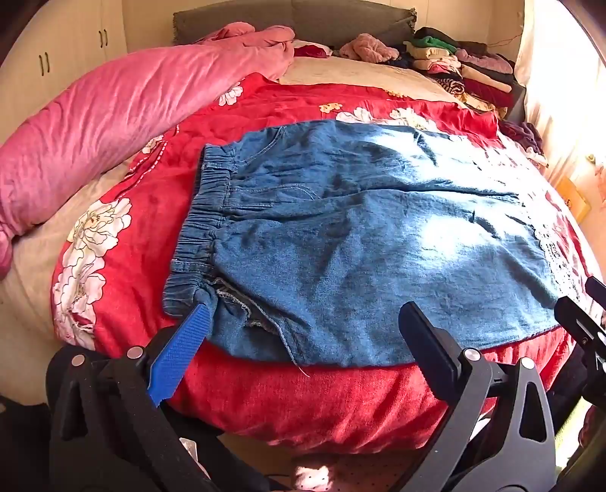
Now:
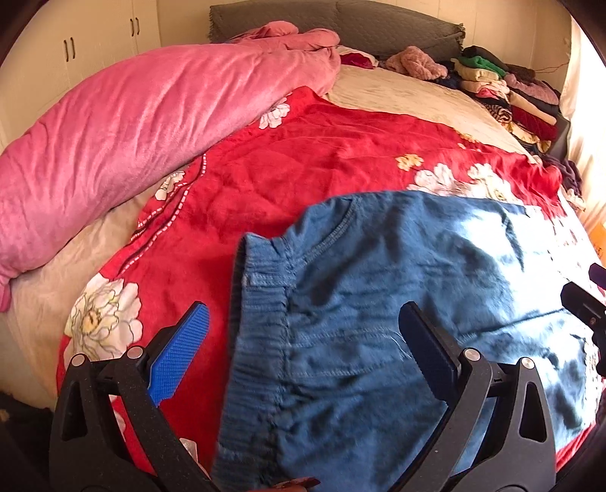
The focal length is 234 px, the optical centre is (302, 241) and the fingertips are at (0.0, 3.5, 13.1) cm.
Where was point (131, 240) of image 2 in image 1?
[124, 179]
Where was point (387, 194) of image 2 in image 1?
[306, 122]
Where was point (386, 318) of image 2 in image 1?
[300, 182]
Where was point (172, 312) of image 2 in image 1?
[155, 203]
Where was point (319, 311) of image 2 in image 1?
[250, 175]
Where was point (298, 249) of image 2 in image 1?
[239, 151]
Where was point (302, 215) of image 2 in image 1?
[243, 136]
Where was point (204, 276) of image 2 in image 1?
[178, 181]
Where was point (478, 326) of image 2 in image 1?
[380, 183]
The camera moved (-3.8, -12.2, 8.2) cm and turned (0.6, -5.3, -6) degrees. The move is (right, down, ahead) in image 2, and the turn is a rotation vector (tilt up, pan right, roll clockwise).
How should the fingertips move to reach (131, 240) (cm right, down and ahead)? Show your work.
Match in image 1: (124, 179)
Lens distortion: too large to triangulate
Depth by eye ≈ 22.6 cm
Right of the camera ≈ -20.5 cm
Down from the camera ≈ -0.1 cm
From the fingertips = (right, down, depth) − fingertips = (-20.5, -0.1, 22.6) − (0.0, 3.5, 13.1) = (-20.5, -3.6, 9.5) cm
Between the fingers? no
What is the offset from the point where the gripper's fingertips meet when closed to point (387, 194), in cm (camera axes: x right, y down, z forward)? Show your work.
Match in image 1: (306, 122)
Lens distortion: too large to triangulate
Depth by eye ≈ 23.7 cm
Right of the camera ≈ 9.1 cm
Down from the camera ≈ -5.1 cm
From the fingertips = (right, down, depth) − fingertips = (9.1, -5.1, 23.7) − (0.0, 3.5, 13.1) = (9.1, -8.6, 10.6) cm
Between the fingers? no
